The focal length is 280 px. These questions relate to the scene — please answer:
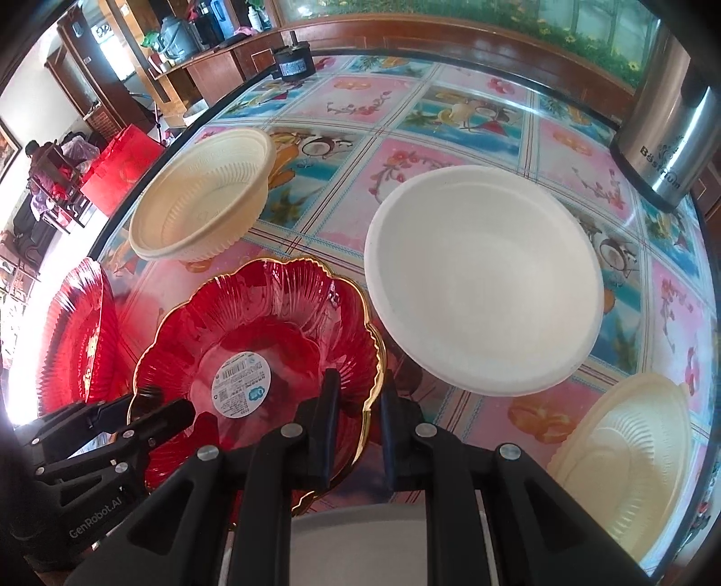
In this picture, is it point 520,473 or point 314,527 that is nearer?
point 520,473

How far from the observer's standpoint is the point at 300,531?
4.84 inches

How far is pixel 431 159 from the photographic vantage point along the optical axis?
8.31 inches

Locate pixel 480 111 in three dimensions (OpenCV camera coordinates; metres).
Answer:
(0.139, -0.220, 0.236)

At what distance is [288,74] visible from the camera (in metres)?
0.313

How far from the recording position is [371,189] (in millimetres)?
206

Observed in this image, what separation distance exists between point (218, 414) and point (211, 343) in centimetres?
4.6

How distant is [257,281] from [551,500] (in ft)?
0.563

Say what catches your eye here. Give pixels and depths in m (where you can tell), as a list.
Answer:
- cream ribbed plate [627,455]
- steel thermos [667,131]
- white bowl [482,280]: 0.163 m

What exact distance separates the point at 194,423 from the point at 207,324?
6.3cm

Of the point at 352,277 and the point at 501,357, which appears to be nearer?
the point at 501,357

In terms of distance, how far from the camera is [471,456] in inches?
2.72

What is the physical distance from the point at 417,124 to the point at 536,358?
0.803ft

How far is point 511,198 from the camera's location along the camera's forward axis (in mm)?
143

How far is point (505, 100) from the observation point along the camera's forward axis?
242mm

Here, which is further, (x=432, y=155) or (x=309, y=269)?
(x=432, y=155)

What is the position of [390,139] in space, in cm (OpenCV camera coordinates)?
(3.1, -15.7, 22.8)

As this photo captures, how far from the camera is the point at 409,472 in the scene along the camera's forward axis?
0.215ft
